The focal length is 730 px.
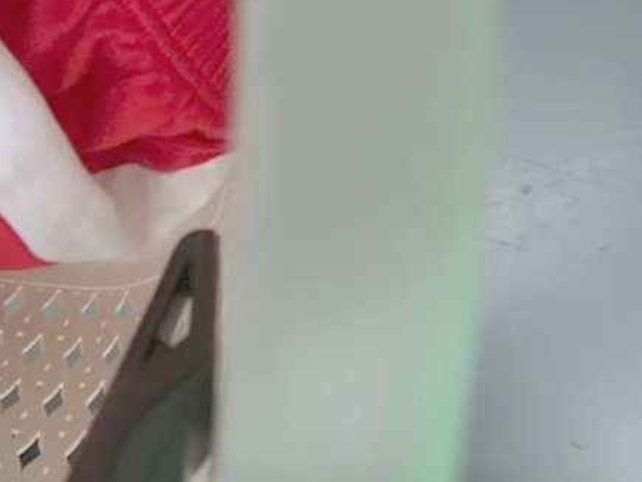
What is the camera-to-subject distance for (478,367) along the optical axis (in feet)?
1.25

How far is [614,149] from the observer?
0.32 metres

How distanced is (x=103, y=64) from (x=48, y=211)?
3.6cm

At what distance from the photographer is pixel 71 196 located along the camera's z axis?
0.16 meters

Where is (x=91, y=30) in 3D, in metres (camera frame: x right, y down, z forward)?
(-0.051, -0.047, 0.157)

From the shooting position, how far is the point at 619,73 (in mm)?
302

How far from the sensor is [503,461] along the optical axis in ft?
1.38

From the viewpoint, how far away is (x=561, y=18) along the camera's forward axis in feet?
0.96

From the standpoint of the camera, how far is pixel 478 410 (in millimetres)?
402

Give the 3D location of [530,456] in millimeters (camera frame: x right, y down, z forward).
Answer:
(111, 115, 417)

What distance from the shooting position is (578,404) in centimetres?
39.3

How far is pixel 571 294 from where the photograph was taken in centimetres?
35.8

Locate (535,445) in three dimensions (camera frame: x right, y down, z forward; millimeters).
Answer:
(112, 108, 411)
